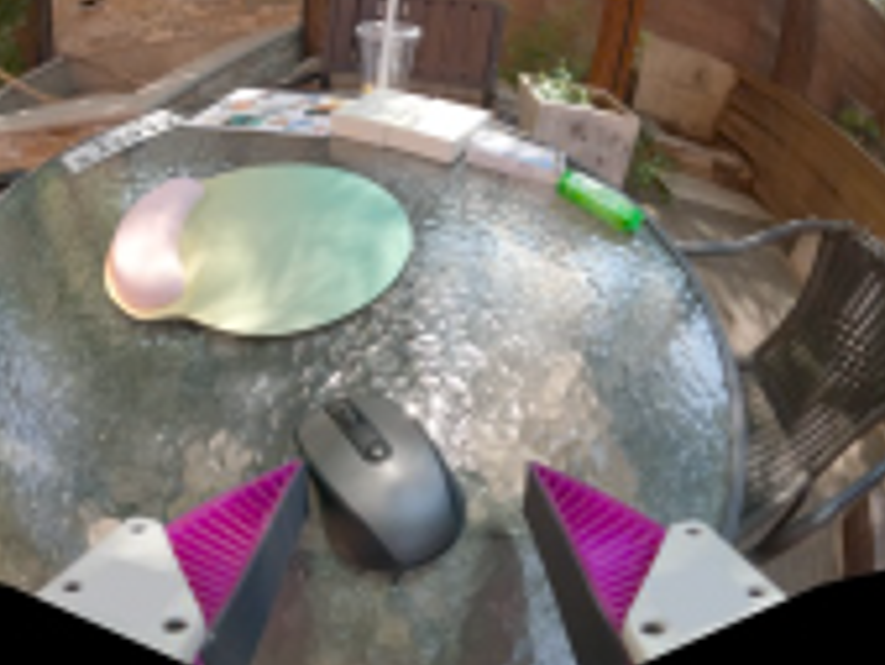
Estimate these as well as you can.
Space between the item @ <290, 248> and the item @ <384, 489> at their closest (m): 0.076
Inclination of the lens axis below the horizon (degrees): 46
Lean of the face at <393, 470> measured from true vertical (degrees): 84
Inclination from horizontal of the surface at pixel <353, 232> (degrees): 2
